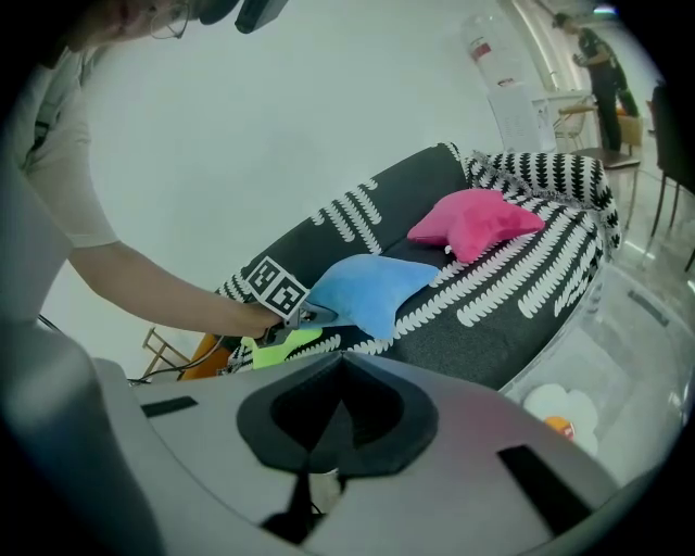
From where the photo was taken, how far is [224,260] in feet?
2.29

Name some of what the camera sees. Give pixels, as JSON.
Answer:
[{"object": "blue star pillow", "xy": [364, 288]}]

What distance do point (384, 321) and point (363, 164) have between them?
650 millimetres

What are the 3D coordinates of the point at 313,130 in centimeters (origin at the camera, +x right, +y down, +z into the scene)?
(-13.5, -58.8, 54.1)

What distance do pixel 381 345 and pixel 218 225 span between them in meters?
0.81

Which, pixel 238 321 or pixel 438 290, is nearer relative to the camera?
pixel 238 321

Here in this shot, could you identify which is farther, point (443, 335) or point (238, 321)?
point (443, 335)

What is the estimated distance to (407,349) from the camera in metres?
0.31

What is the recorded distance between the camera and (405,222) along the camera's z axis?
66.1cm

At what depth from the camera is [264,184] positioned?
60.0 cm

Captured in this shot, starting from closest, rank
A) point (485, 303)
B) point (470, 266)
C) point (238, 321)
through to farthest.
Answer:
point (238, 321) → point (485, 303) → point (470, 266)

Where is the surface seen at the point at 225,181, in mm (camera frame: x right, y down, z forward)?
(-517, -397, 556)

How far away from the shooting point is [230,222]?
0.64 meters

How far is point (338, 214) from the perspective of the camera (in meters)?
0.65

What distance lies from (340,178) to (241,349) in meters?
0.92

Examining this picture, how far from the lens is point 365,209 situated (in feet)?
2.12

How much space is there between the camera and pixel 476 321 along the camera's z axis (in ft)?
0.91

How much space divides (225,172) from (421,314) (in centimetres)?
88.7
